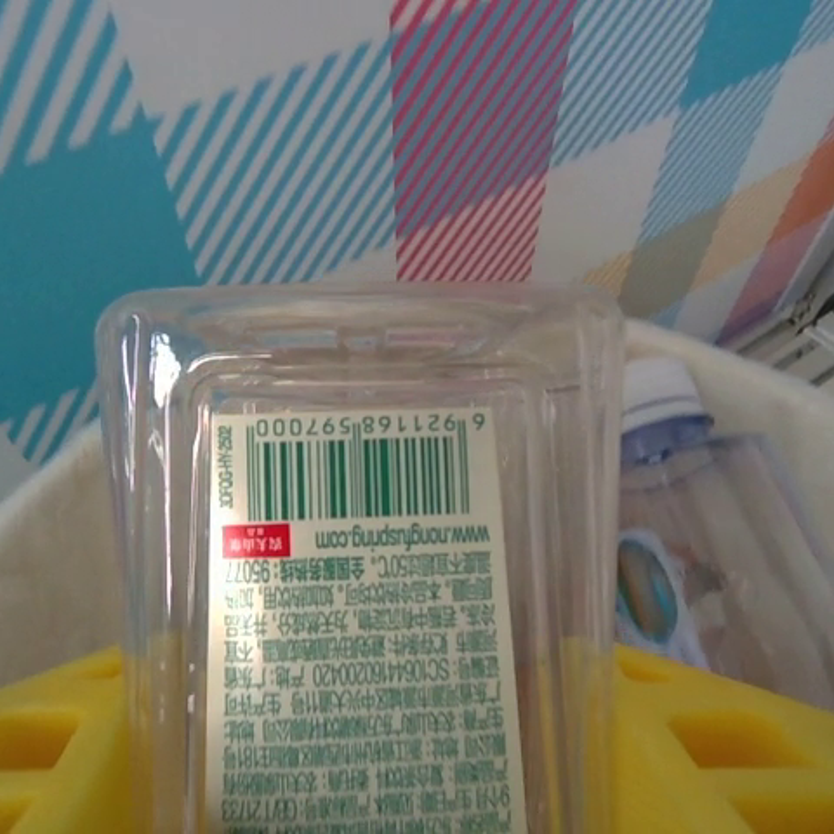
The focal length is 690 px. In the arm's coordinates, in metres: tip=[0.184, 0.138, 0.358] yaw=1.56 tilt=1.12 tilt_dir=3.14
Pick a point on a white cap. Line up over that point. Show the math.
White cap: pixel (661, 386)
Spot straight below the gripper: (374, 677)
Gap right in the picture: about 0.077 m
Gap up in the picture: about 0.090 m
Picture right, in the arm's axes = (cos(yaw), sin(yaw)) = (cos(1.56), sin(1.56)) = (0.011, 1.000)
Picture up, in the arm's axes = (-sin(yaw), cos(yaw)) = (-1.000, 0.011)
Move = gap right * picture right + gap up * picture up = 0.077 * (0.011, 1.000) + 0.090 * (-1.000, 0.011) = (-0.089, 0.078) m
New position = tip + move = (0.184, 0.138) + (-0.089, 0.078) = (0.095, 0.216) m
Length of the move = sqrt((-0.089)^2 + 0.078^2) = 0.118 m
Lined up to begin with (within 0.02 m)? 0.118 >= 0.02, so no
